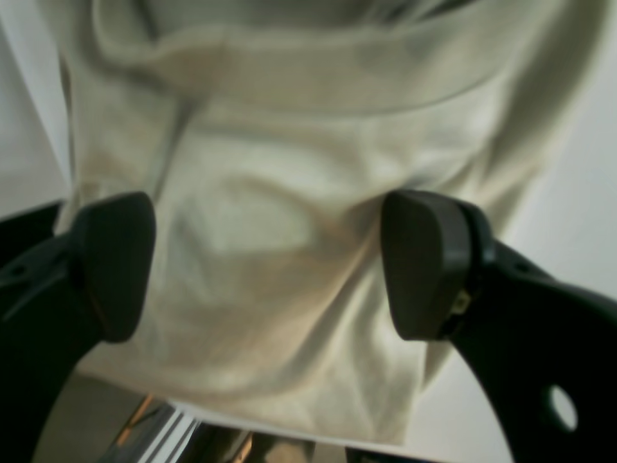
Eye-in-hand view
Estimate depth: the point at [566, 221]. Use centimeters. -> It's 13.5 centimeters away.
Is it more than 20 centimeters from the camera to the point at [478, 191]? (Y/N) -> N
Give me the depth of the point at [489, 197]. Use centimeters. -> Depth: 11.5 centimeters.
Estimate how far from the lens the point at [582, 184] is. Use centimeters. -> It's 13.0 centimeters away.
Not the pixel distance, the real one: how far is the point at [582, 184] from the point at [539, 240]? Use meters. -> approx 0.024 meters
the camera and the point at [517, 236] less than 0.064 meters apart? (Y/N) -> N
